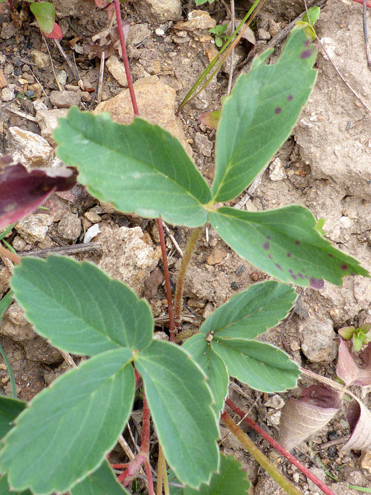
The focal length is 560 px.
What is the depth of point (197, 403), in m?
0.105
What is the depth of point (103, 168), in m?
0.107
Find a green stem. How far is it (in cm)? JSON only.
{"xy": [183, 274], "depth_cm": 12.9}
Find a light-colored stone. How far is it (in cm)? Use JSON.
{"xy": [148, 106], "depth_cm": 15.8}
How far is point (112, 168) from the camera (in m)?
0.108
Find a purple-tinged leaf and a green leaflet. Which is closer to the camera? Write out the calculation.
Purple-tinged leaf: at (308, 414), depth: about 14.0 cm
Green leaflet: at (261, 114), depth: about 11.2 cm
Comparison: 11.2 < 14.0
Answer: green leaflet
